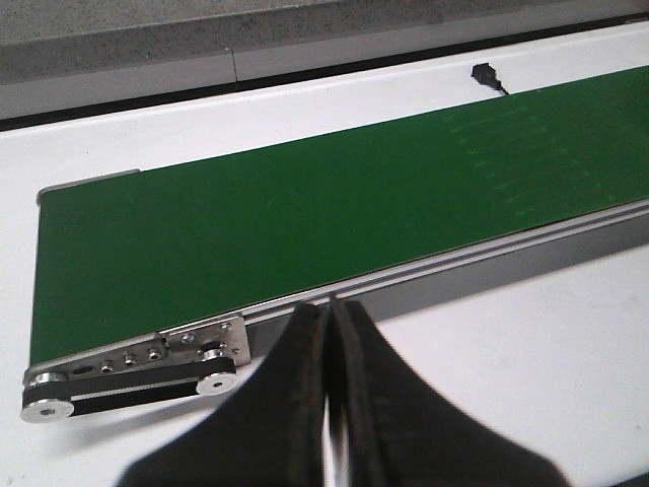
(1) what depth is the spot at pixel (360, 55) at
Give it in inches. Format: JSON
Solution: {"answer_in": 24}
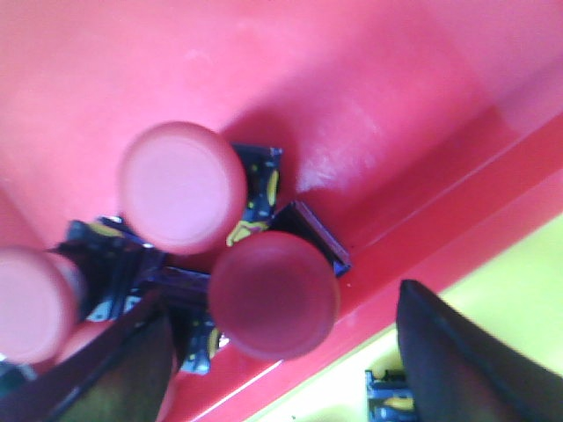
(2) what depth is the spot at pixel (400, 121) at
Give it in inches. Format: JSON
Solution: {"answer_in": 7}
